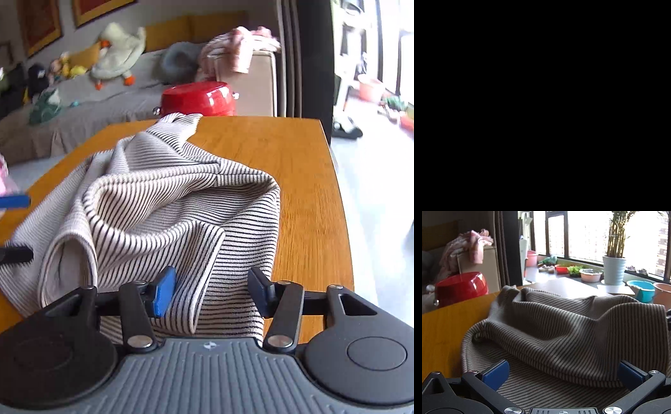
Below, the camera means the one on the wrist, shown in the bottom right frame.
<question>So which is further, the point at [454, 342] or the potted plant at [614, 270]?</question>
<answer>the potted plant at [614, 270]</answer>
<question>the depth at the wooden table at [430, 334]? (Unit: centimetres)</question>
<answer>about 31.2 cm</answer>
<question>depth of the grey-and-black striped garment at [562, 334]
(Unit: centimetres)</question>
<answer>about 21.8 cm</answer>
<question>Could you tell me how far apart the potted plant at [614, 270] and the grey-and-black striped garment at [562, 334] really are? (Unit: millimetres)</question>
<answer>about 1913 mm</answer>
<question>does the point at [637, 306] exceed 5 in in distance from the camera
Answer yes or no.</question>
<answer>yes</answer>
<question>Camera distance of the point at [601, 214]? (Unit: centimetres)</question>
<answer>about 222.9 cm</answer>
